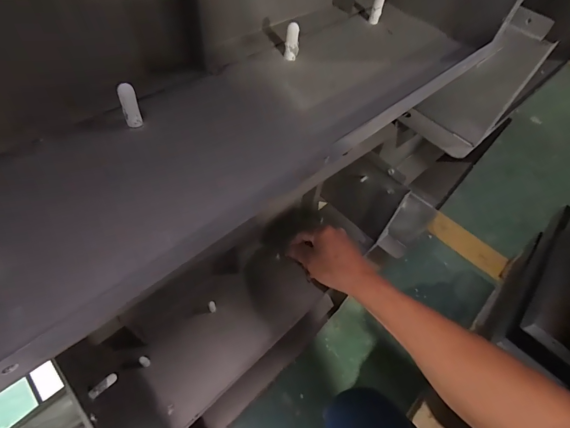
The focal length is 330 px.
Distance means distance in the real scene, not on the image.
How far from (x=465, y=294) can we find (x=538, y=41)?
0.807 meters

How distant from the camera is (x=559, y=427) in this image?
260 mm

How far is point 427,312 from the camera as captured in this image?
0.344 meters

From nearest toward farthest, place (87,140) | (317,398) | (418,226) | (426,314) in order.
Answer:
(87,140) → (426,314) → (418,226) → (317,398)

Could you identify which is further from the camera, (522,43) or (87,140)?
(522,43)

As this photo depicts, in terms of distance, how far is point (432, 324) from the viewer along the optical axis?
0.337 meters

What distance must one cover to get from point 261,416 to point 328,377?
182mm

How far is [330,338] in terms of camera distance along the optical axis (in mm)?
852

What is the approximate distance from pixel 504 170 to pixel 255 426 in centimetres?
115.8

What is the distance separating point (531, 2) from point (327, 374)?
33.97 inches

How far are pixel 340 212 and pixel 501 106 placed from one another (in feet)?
0.859

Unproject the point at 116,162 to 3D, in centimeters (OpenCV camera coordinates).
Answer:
(-9.4, -2.9, 18.3)

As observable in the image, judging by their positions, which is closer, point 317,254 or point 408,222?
point 317,254

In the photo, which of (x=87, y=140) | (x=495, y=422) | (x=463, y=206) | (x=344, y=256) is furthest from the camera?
(x=463, y=206)

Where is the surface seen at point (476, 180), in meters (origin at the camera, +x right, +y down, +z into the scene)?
(0.726, -0.126, 1.236)

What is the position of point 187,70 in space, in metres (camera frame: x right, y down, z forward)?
(-0.062, -0.091, 0.208)

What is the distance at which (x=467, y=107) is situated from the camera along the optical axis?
42.4 centimetres

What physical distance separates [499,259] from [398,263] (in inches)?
13.11

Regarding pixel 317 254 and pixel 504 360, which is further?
pixel 317 254

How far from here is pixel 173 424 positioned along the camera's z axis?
0.369 metres

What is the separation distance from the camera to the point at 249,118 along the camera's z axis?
19.7cm

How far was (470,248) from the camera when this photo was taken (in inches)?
42.39

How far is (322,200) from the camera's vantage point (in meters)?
0.566
